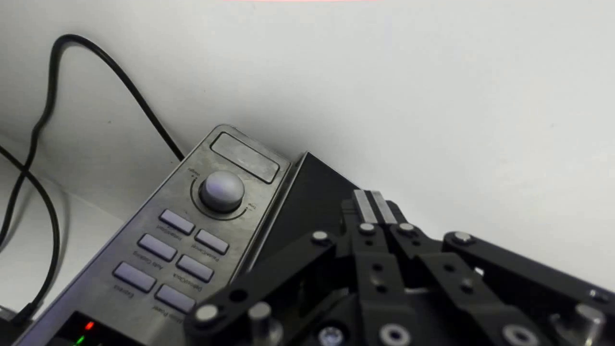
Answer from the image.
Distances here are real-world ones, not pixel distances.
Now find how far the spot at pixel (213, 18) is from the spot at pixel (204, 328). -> 0.242m.
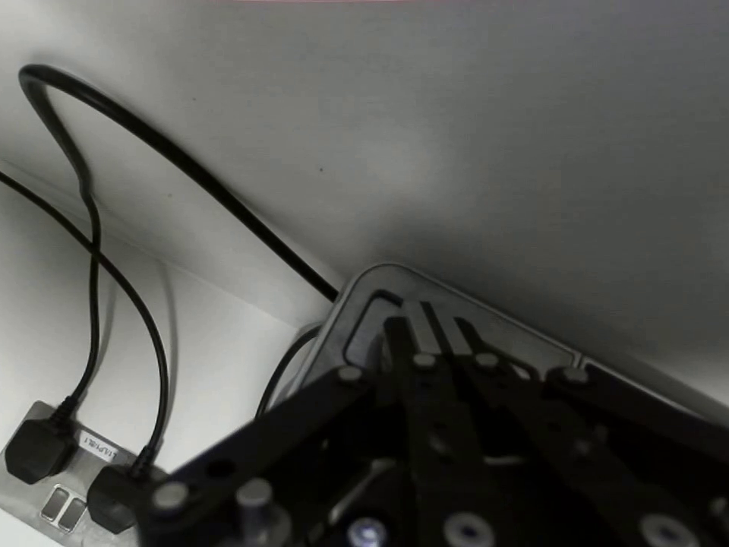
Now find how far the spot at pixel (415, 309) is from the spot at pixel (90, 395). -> 0.392m.
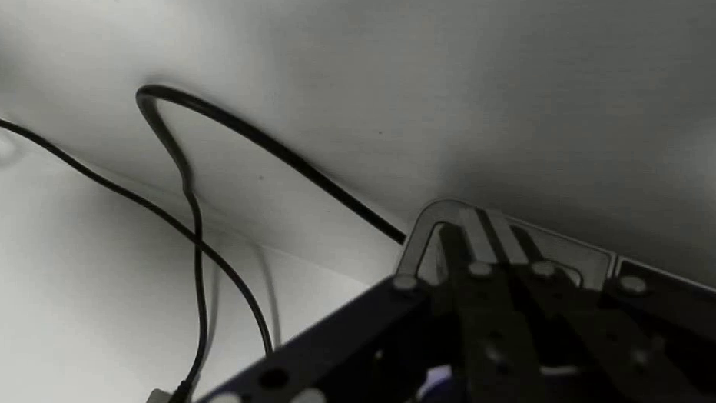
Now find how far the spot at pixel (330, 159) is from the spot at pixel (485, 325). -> 0.188m.
